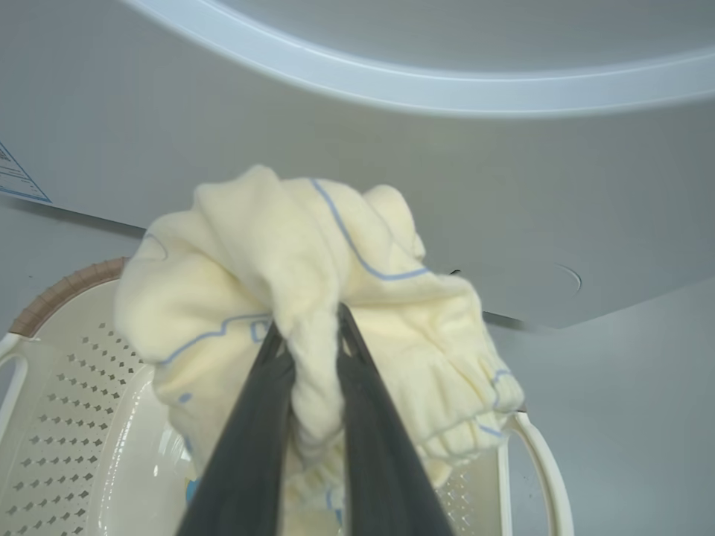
Operator: Tell me which of the surface at column 156, row 99 and the basket at pixel column 62, row 417 is more distant from the lens.
Robot: basket at pixel column 62, row 417
Operator: Tell me if the surface at column 306, row 184 is beyond 4 cm from the camera.
Robot: yep
Operator: Estimate the camera's range to the surface at column 544, row 265. Use cm. Digits only.
Robot: 26.2
